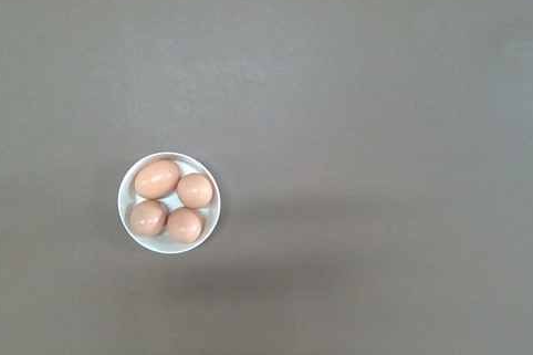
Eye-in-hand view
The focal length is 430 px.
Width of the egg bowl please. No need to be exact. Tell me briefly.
About 5 inches across.
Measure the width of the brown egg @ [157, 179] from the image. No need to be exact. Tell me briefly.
Best guess: 2 inches.
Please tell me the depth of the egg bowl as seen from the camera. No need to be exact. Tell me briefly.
20 inches, roughly.
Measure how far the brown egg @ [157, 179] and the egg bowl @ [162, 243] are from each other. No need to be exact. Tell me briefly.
It comes to 3 inches.
